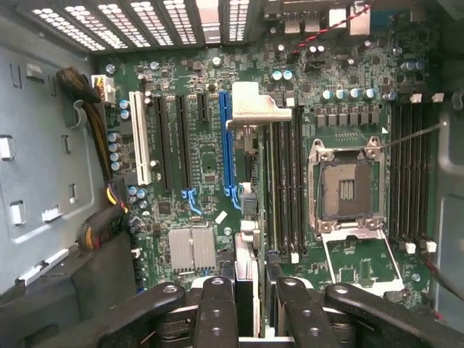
| the empty processor socket aperture needed | 4.9 cm |
